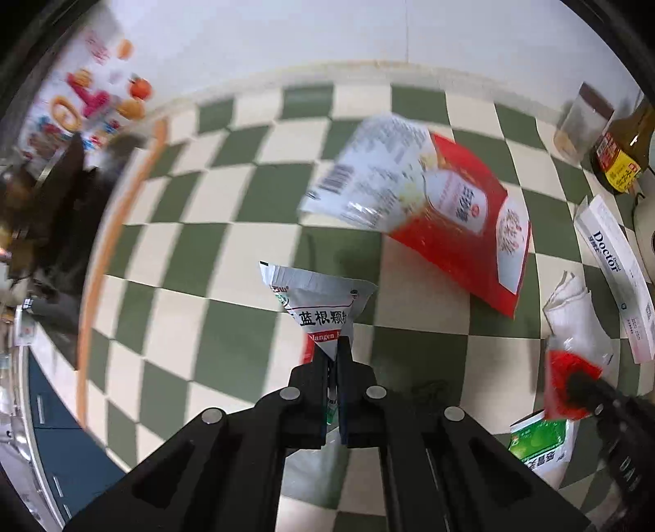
[request] Which of these two is further from the camera: the spot at (236, 427), the big red bag seen at (450, 221)?
[reply] big red bag seen at (450, 221)
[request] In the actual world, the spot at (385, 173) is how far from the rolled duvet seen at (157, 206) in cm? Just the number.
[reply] no rolled duvet in this image
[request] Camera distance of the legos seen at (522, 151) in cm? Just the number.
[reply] not in frame
[request] Locate the tabletop with one point.
[reply] (229, 286)
